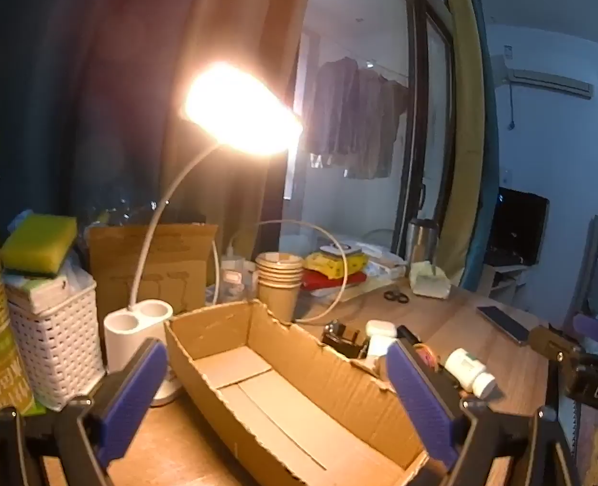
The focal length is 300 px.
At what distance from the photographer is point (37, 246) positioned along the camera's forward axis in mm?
166

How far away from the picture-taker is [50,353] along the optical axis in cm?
17.0

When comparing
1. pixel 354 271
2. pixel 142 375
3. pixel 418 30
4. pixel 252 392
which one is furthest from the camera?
pixel 418 30

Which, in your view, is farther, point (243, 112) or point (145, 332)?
point (145, 332)

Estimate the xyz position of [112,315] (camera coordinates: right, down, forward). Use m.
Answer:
(-0.201, 0.077, 0.264)

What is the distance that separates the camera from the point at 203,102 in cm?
16.5

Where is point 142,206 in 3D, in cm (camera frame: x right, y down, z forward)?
(-22.2, -5.6, 37.5)

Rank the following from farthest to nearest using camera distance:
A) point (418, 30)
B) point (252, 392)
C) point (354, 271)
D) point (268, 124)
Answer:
point (418, 30), point (354, 271), point (252, 392), point (268, 124)

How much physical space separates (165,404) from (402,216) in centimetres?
124.9

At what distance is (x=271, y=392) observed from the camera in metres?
0.28

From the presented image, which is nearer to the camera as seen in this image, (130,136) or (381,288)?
(130,136)

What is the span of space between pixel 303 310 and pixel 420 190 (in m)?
0.98

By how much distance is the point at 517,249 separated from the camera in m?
1.50

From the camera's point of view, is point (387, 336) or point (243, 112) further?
point (387, 336)

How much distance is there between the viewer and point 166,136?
38.4 cm

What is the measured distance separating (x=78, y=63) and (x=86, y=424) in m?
0.44

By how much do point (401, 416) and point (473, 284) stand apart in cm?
119.9

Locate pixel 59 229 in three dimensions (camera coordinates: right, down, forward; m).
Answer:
(-0.207, -0.016, 0.192)

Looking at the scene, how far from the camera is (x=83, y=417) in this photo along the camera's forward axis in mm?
54

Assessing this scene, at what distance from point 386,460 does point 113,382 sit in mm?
248

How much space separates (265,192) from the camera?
59.4 centimetres

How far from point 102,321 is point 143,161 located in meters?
0.23

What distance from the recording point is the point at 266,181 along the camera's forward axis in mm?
585
